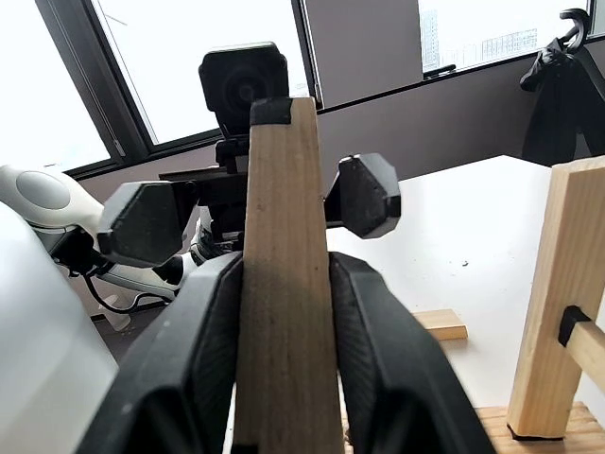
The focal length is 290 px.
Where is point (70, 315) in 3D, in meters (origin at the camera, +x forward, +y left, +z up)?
(0.208, 0.164, -0.052)

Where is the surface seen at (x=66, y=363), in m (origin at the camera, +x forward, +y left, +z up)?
(0.191, 0.154, -0.081)

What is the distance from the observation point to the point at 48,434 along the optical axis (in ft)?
0.55

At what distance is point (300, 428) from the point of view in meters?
0.07

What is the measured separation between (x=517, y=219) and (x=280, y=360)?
1.993ft

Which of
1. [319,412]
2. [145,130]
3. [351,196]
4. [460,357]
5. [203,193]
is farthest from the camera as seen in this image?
[145,130]

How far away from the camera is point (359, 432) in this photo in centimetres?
6.3

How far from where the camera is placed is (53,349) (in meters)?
0.19

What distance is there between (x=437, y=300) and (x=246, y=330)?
0.39 metres

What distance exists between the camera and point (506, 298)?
0.38 m

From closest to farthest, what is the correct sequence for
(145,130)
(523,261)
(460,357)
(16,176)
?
(16,176) < (460,357) < (523,261) < (145,130)

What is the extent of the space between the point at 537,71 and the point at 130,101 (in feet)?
5.78

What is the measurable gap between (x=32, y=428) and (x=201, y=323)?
18.8 centimetres

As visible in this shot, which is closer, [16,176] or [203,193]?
[203,193]

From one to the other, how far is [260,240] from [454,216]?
60.2 cm

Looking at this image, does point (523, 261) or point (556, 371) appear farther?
point (523, 261)

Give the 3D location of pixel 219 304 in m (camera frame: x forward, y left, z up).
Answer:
(0.071, 0.019, -0.015)

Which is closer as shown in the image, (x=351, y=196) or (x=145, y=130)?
(x=351, y=196)

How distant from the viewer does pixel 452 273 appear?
0.45 m

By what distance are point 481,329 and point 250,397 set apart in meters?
0.37

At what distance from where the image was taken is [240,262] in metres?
0.09

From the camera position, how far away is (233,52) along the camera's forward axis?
155 mm

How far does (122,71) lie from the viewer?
1369 mm
